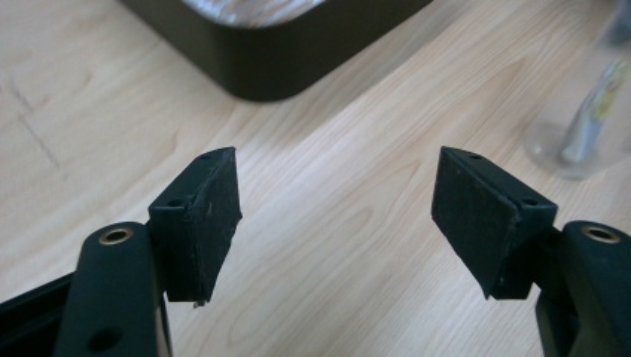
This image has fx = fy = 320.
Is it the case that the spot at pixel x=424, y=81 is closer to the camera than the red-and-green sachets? not in view
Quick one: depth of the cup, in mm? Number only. 201
